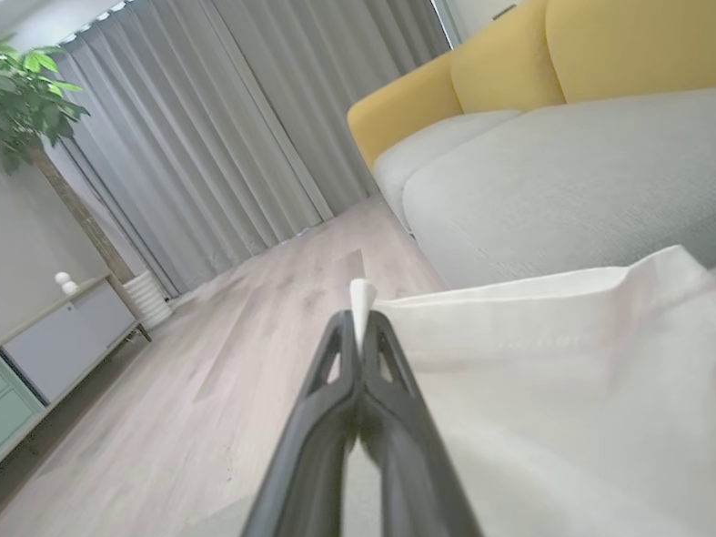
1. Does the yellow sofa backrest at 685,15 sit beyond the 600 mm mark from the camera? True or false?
True
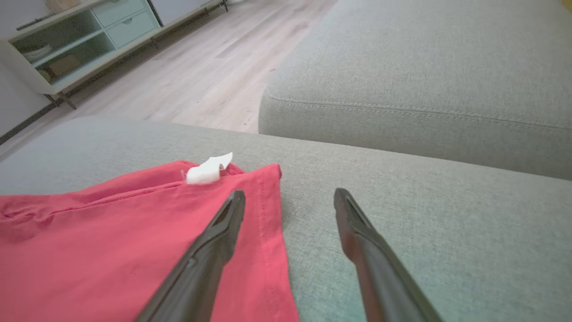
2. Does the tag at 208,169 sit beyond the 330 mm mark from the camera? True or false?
False
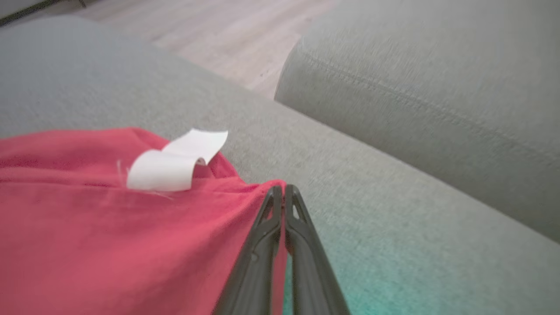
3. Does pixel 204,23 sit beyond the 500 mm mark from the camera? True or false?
True
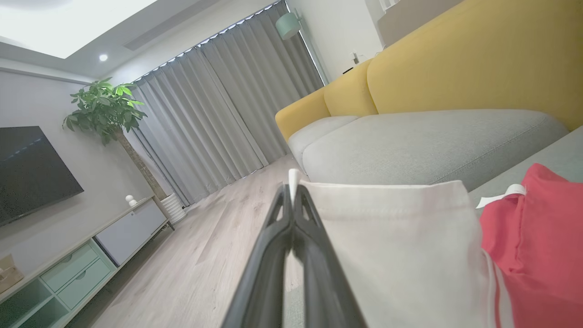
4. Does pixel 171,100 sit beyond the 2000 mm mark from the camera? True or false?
True
